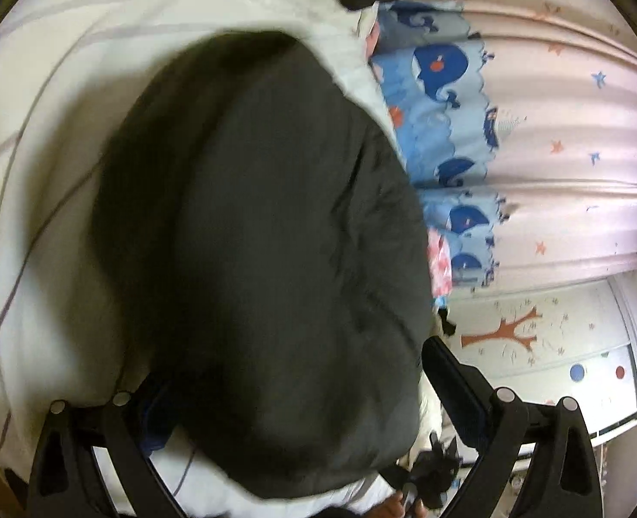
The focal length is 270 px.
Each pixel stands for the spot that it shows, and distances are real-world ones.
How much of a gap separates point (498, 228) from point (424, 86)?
805mm

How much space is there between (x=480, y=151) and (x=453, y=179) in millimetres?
220

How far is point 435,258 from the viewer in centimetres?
111.8

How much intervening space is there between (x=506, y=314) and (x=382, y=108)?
1614 mm

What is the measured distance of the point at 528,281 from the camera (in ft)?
4.57

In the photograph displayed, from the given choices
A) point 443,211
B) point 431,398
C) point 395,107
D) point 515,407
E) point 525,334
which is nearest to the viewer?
point 515,407

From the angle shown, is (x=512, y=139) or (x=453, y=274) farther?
(x=453, y=274)

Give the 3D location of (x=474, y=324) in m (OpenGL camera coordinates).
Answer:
(1.108, -0.456, -1.606)

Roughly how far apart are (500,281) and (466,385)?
1.83m

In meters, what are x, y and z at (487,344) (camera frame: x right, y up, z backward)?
(1.154, -0.572, -1.472)

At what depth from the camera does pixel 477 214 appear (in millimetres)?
1083

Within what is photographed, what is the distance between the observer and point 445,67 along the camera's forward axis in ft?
2.43

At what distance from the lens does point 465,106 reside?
2.786 ft

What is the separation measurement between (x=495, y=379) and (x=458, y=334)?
44.3 centimetres

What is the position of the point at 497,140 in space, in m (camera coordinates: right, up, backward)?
(0.817, 0.544, -0.910)

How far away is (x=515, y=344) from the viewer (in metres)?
1.36

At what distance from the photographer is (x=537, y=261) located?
1.25 meters

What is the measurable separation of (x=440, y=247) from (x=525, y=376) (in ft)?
3.62

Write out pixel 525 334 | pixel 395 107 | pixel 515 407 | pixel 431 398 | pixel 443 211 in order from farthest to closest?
pixel 525 334 > pixel 443 211 > pixel 395 107 > pixel 431 398 > pixel 515 407

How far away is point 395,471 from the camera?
1.187 ft

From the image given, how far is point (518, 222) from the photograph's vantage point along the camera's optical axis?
1.07m

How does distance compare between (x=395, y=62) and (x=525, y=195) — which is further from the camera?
(x=525, y=195)

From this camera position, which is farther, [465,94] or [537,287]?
[537,287]
